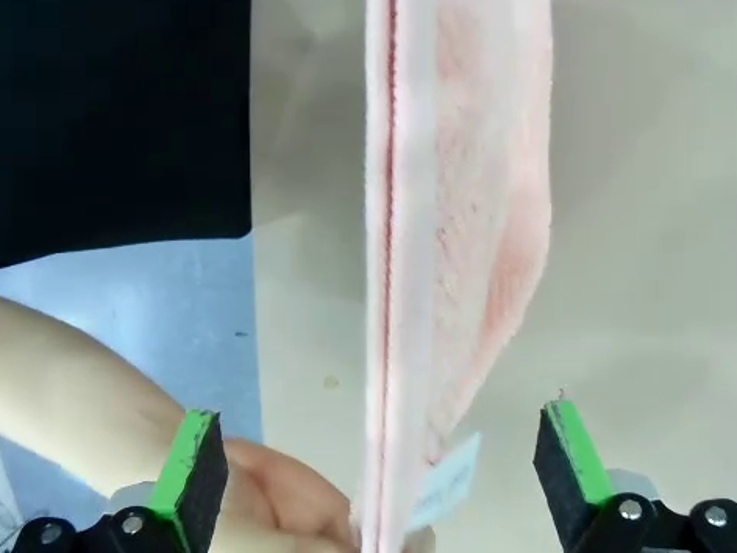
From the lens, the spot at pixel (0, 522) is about 3057 mm away.
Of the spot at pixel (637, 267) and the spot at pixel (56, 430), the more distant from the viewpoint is the spot at pixel (637, 267).
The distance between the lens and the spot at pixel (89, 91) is 432 mm.
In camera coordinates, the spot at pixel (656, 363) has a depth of 498 mm.
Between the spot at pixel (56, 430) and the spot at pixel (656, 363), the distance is 519 mm.
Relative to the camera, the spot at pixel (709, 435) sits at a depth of 488 mm.
